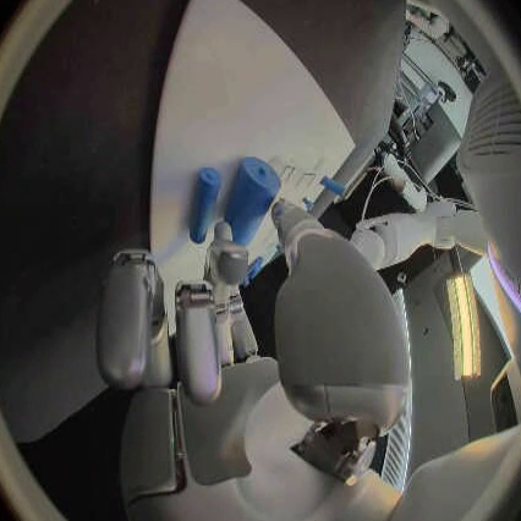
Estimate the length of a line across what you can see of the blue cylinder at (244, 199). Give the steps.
Real size ≈ 2.8 cm
Endpoints: (232, 193), (267, 210)
Size in pixels = sqrt((267 - 232)^2 + (210 - 193)^2) = 39 px
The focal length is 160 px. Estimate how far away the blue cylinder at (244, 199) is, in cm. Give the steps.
Distance = focal length * real size / size in pixels = 160 * 2.8 / 39 = 11.5 cm
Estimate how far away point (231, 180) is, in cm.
12.3
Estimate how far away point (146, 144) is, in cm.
6.2
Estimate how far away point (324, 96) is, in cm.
11.6
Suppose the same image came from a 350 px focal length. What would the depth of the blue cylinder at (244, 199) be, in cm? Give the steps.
Distance = focal length * real size / size in pixels = 350 * 2.8 / 39 = 25.1 cm
